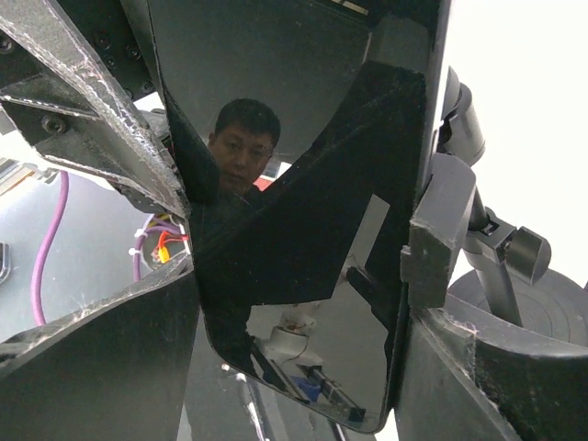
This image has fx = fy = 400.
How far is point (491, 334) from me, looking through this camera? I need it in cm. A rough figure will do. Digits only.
7
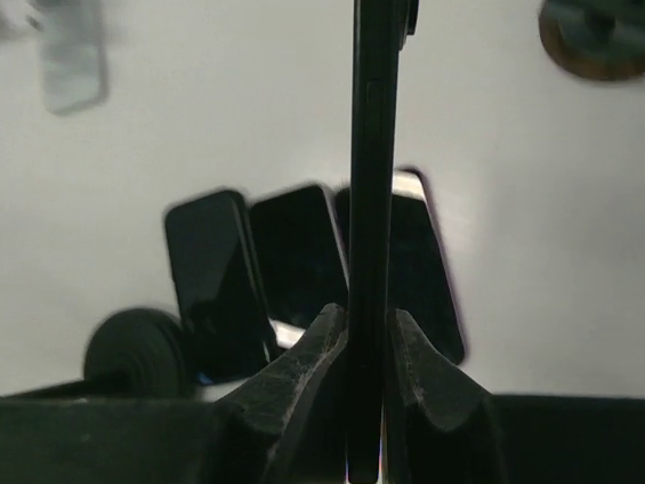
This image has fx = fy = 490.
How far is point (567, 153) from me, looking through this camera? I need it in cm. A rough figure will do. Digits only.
31
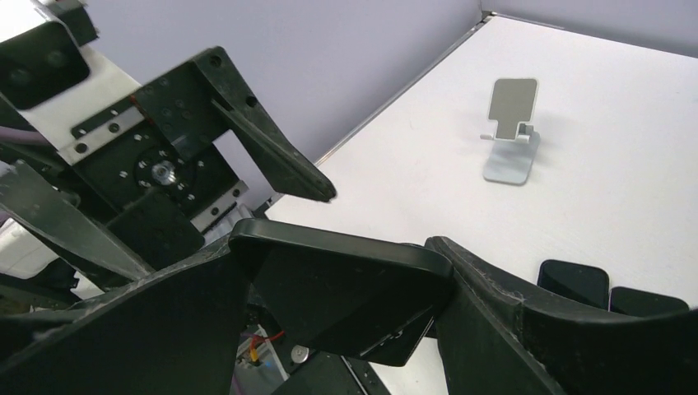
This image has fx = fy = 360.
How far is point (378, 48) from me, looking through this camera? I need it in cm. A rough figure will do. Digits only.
77
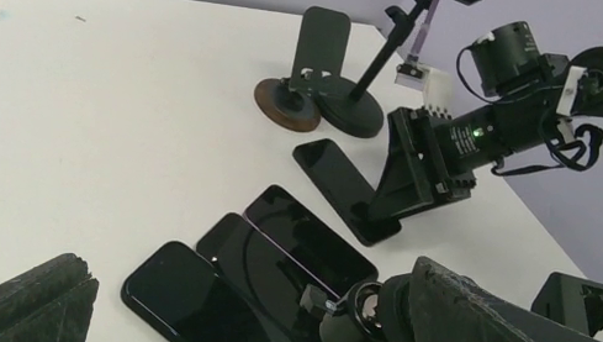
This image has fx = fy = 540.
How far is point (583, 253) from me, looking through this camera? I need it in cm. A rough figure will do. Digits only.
81
